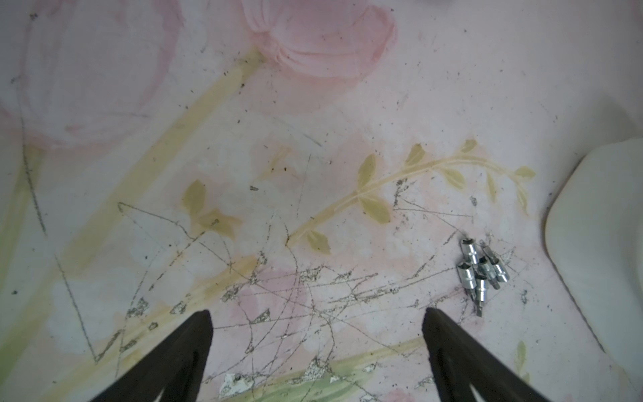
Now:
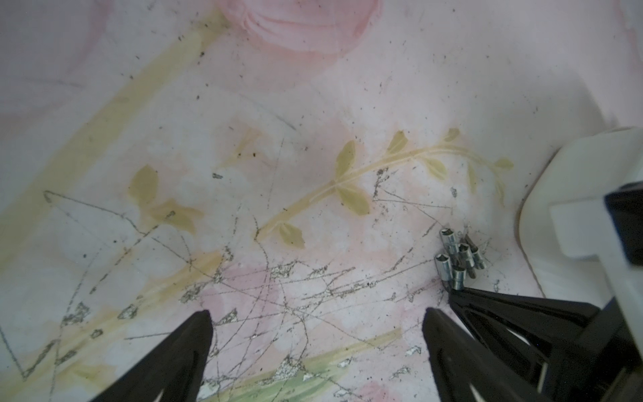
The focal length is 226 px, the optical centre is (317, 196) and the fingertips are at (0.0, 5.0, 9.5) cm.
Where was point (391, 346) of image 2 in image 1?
[416, 354]
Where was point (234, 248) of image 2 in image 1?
[267, 252]
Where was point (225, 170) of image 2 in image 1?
[260, 183]
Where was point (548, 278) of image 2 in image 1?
[581, 289]
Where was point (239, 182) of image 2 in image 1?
[272, 194]
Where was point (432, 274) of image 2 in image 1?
[454, 282]
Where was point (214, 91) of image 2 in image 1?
[252, 115]
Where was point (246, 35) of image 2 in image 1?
[278, 67]
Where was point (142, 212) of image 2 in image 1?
[192, 220]
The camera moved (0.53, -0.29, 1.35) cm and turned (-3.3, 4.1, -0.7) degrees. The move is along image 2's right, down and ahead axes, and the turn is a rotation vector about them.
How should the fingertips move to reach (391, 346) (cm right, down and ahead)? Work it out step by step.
In image 1: (416, 354)
Lens distortion: small
With the camera's turn undone = (416, 354) rotated by (3.3, -4.1, 0.7) degrees = (392, 332)
Disparity in y = 332 - 346 = -14 px
Pixels from centre = 332 - 196 = 136 px
Depth = (focal length * move down - pixels from centre * move ahead) / disparity = (226 * (-0.29) - 136 * 1.35) / (-14) = (-65.54 - 183.6) / (-14) = -249.14 / (-14) = 17.8 cm
Right of the camera: about 5.9 cm
Down from the camera: about 11.1 cm
Offset = (right, down, depth) - fingertips = (5.9, 11.1, 17.8) - (0.0, 5.0, 9.5) = (5.9, 6.1, 8.3) cm
Between the fingers? no
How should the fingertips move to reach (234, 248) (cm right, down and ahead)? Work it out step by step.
In image 1: (267, 252)
Lens distortion: small
With the camera's turn undone = (267, 252) rotated by (3.3, -4.1, 0.7) degrees = (250, 239)
Disparity in x = 250 - 234 = 16 px
Pixels from centre = 250 - 317 = -67 px
Depth = (focal length * move right - pixels from centre * move ahead) / disparity = (226 * 0.53 - (-67) * 1.35) / 16 = (119.78 - (-90.45)) / 16 = 210.23 / 16 = 13.1 cm
Right of the camera: about -4.8 cm
Down from the camera: about 2.8 cm
Offset = (right, down, depth) - fingertips = (-4.8, 2.8, 13.1) - (0.0, 5.0, 9.5) = (-4.8, -2.2, 3.6) cm
Between the fingers? no
